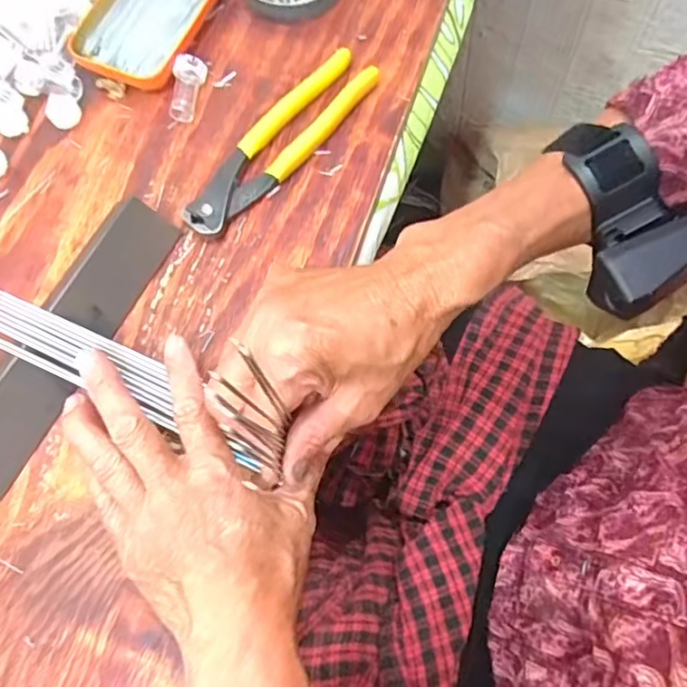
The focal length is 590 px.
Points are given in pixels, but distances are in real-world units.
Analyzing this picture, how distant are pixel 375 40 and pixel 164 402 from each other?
0.966 feet

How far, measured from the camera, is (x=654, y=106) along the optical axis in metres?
0.287

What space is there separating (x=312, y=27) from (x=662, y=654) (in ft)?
1.429

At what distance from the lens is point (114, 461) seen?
1.029ft

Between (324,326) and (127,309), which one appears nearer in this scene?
(324,326)

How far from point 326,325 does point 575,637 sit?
0.741 ft

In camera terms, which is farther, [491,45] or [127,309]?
[491,45]

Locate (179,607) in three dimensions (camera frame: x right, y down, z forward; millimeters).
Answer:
(-80, 129, 289)

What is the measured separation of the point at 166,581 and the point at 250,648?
0.187 feet

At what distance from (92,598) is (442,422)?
0.982 feet

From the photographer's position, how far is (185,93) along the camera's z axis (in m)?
0.417

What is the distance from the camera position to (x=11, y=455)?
350 millimetres

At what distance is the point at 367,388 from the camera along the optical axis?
289 millimetres

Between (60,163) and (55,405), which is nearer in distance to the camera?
(55,405)

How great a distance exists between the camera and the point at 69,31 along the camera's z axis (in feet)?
1.435

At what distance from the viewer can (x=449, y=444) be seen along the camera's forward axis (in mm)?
496

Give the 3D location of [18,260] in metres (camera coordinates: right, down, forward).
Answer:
(-0.215, -0.055, 0.393)

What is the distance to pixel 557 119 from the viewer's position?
1.002 meters

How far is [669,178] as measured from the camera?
29.3cm

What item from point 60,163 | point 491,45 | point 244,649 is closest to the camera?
point 244,649

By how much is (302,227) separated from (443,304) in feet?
0.442

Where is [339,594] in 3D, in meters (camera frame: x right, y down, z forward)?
(-0.003, 0.204, 0.483)

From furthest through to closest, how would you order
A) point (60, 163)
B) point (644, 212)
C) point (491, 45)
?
point (491, 45) → point (60, 163) → point (644, 212)
